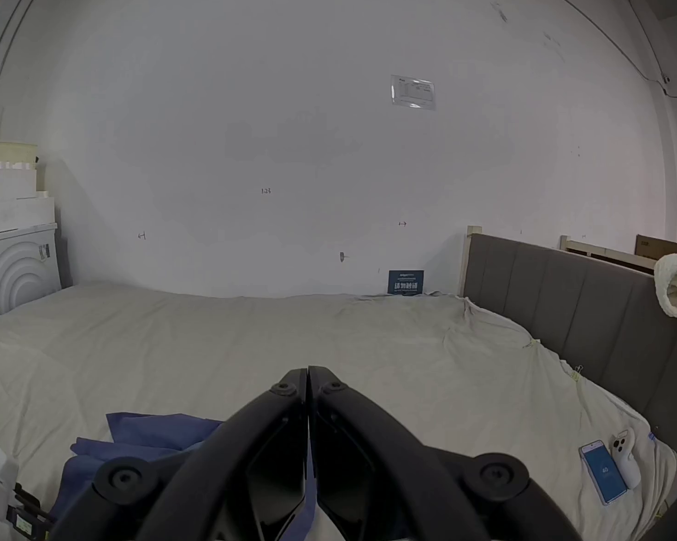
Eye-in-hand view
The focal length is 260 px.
the spot at pixel <286, 128> z distance from camera: 0.99 meters
the spot at pixel <406, 308> depth: 0.98 meters
the spot at pixel <462, 357> distance to camera: 0.63 meters
closer to camera (the spot at pixel <401, 278> vs the spot at pixel <418, 313>): The spot at pixel <418, 313>
the spot at pixel <112, 234> range from camera: 0.99 meters
range to the spot at pixel <204, 384>: 0.49 meters
distance between the spot at pixel <418, 313> and the spot at pixel <401, 278>: 0.30 meters
